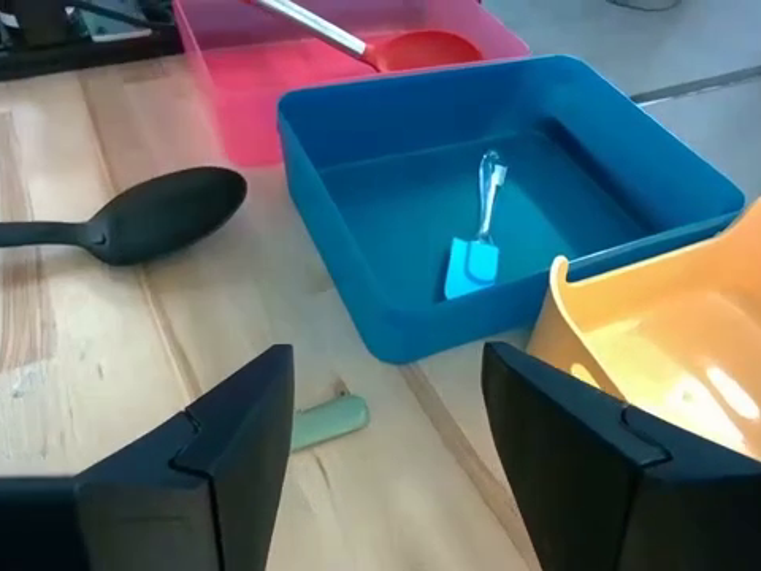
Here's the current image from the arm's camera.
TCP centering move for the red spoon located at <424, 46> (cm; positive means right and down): (5.7, -9.0)
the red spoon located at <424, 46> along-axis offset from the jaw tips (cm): 41.6
